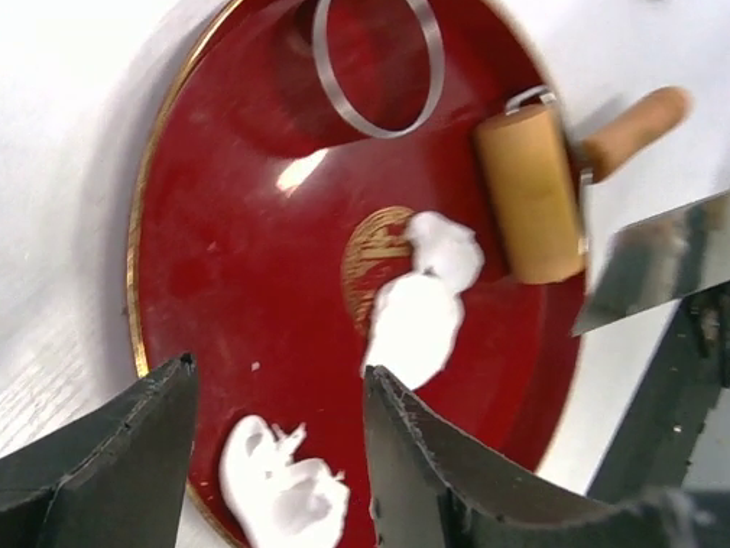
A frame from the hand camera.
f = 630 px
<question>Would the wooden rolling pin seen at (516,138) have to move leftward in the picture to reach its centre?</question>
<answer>yes</answer>
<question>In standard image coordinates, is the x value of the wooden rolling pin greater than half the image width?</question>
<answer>yes</answer>
